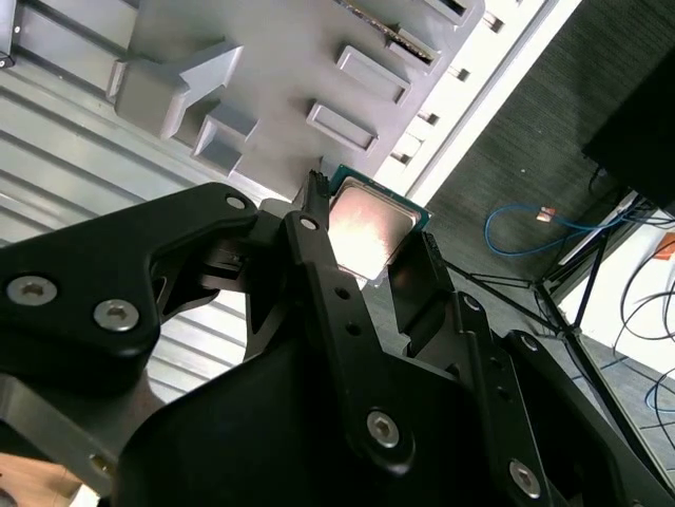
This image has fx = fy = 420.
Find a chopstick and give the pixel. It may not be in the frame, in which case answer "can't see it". can't see it
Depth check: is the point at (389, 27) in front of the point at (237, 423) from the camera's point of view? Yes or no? No
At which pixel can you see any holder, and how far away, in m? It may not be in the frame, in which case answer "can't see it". (264, 86), 0.327 m
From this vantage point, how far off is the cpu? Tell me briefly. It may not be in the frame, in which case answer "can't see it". About 0.150 m.
